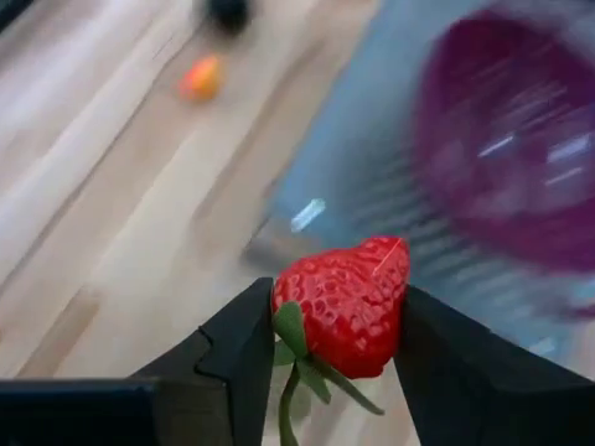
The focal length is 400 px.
**Could you estimate how far the red strawberry at (343,304) is from the camera in centimeters? Format: JSON**
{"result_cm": 8.6}

**Quick one: the spot at pixel (346,102) or the spot at pixel (88,315), which is farther out from the camera? Format: JSON**
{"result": "spot at pixel (88,315)"}

**what depth is the spot at pixel (16,378) at
Measure in centimeters. Format: JSON**
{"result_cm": 29.0}

